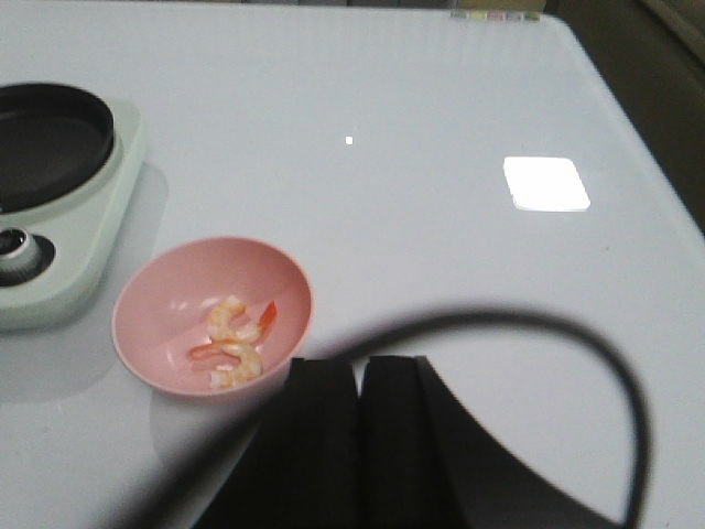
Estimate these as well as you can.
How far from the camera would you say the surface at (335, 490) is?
75 mm
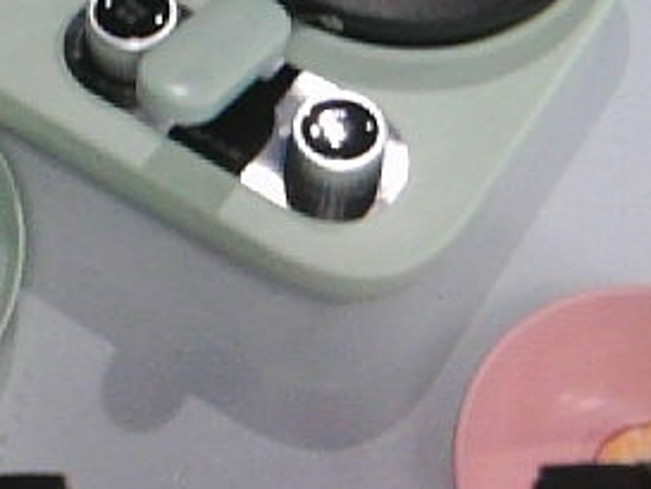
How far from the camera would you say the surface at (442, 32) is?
418 mm
